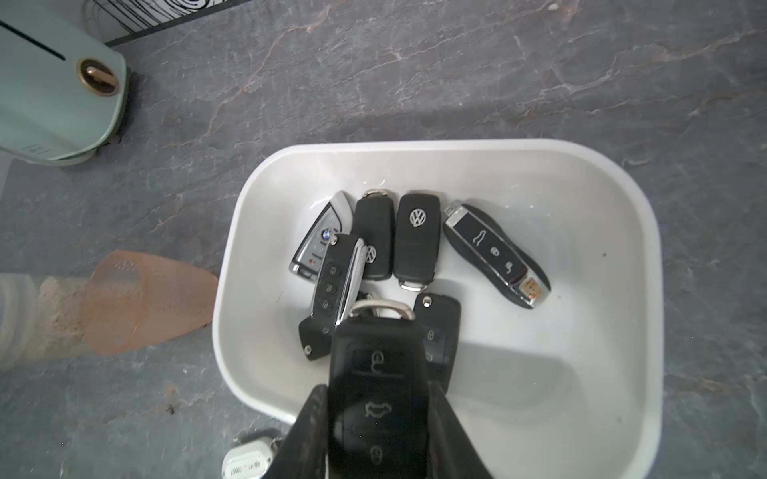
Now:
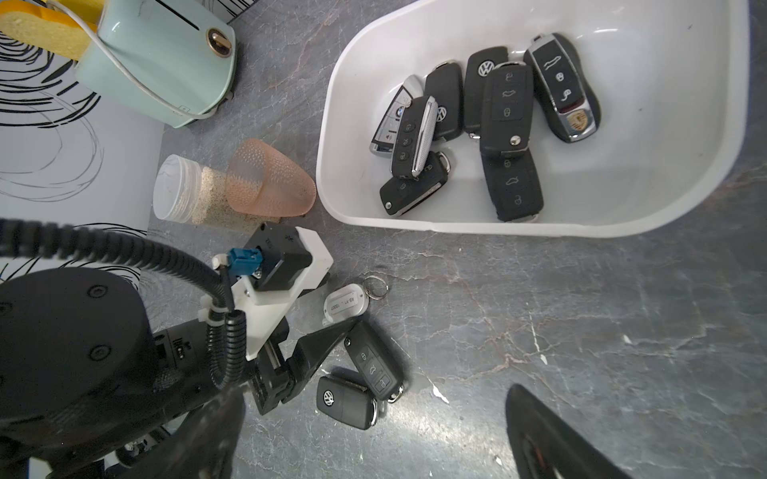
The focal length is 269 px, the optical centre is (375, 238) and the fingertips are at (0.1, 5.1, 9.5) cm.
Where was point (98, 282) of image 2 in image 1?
out of view
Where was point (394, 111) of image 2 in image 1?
[319, 231]
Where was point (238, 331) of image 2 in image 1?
out of view
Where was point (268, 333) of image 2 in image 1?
out of view
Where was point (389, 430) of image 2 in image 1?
out of view
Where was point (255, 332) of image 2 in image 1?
out of view
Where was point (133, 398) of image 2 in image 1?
out of view
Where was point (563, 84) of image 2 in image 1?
[501, 258]
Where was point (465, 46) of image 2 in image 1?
[399, 182]
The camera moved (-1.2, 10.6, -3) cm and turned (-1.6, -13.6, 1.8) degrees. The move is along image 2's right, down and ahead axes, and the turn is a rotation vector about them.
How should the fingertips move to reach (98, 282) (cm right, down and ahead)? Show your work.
In image 1: out of view, so can't triangulate
Depth by eye ≈ 12.0 cm
Right of the camera ≈ -12.4 cm
Down from the camera ≈ 1.8 cm
Offset = (right, down, depth) - fingertips = (-12.4, 1.8, 12.0) - (0.1, 5.1, 9.5) = (-12.5, -3.3, 2.5) cm
Between the fingers? no
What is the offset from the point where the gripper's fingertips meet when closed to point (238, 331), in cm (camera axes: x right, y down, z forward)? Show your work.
In image 1: out of view, so can't triangulate
Depth by eye ≈ 14.6 cm
Right of the camera ≈ -7.5 cm
Down from the camera ≈ 4.7 cm
Offset = (right, down, depth) - fingertips = (-7.5, 4.7, 14.6) - (0.1, 5.1, 9.5) = (-7.6, -0.4, 5.1) cm
Between the fingers? no
